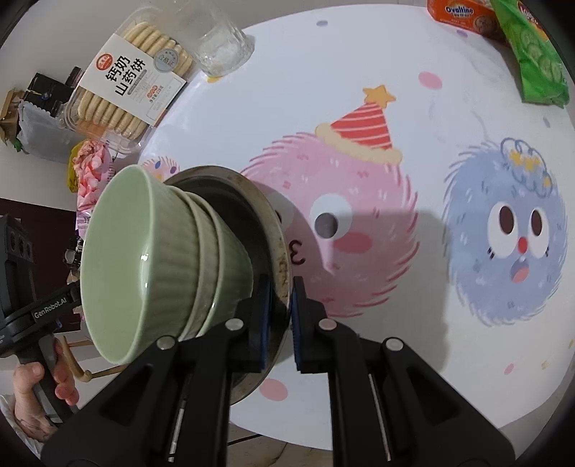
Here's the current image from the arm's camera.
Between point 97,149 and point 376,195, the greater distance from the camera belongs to point 97,149.
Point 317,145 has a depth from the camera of 17.3 centimetres.
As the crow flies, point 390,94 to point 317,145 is 8.6 centimetres.
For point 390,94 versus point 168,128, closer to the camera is point 390,94.
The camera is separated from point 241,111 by 20.8 centimetres.
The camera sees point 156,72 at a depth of 21.5 centimetres.
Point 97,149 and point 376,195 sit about 33.5 centimetres from each other.
